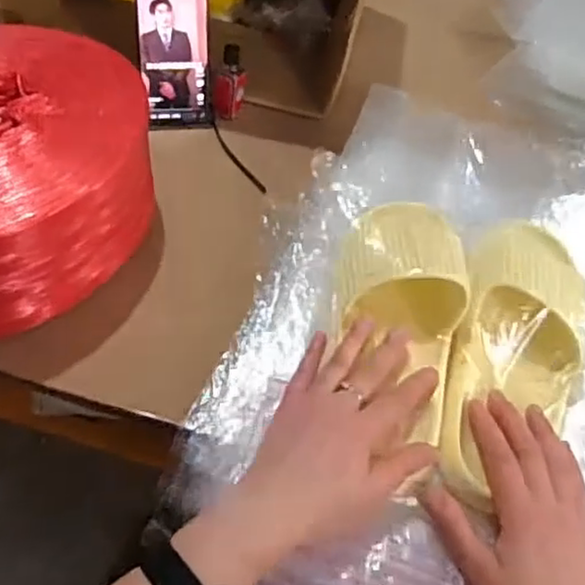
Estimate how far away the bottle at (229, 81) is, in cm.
73.0
